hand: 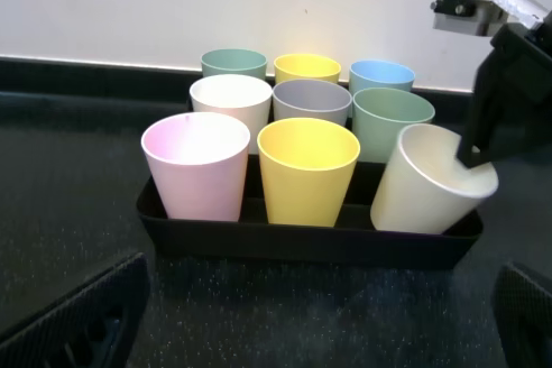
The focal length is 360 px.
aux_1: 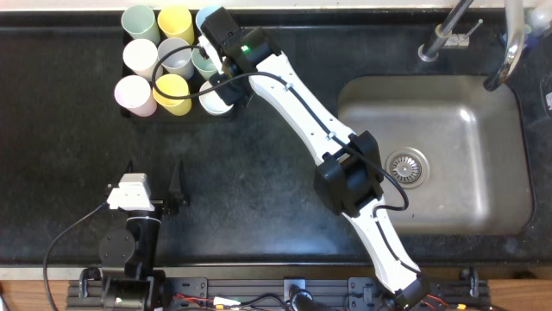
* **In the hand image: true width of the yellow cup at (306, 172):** 7.0cm
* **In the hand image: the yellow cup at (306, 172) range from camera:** 25.3cm
